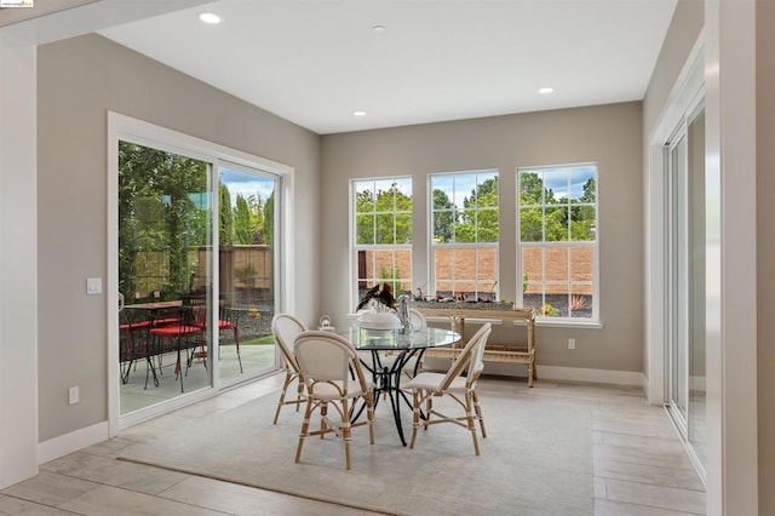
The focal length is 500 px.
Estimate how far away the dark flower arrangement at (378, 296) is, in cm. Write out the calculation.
Edges: (356, 307), (396, 307)
Real span ~ 31.2 cm
Span in pixels = 396 - 356 = 40 px
Distance from the camera = focal length * real span / span in pixels = 500 * 31.2 / 40 = 390.0 cm
